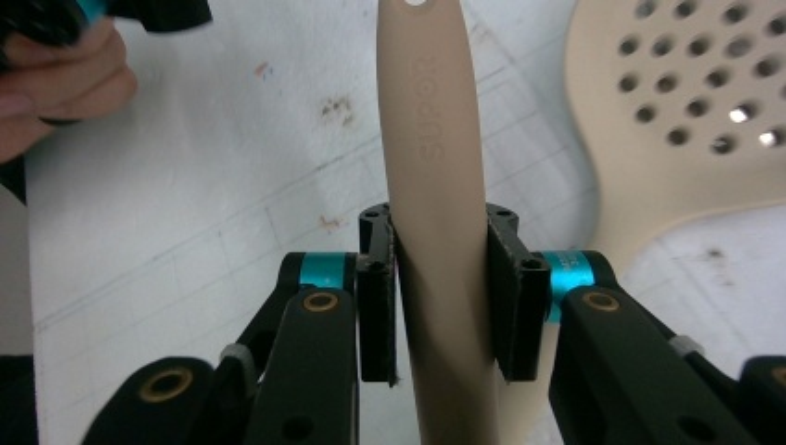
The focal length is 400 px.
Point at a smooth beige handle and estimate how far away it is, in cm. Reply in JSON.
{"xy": [423, 62], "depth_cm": 8.1}
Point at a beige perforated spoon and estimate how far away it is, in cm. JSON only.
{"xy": [675, 63], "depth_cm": 13.7}
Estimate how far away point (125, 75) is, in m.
0.170
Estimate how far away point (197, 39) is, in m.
0.227
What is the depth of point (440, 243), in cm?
8.5
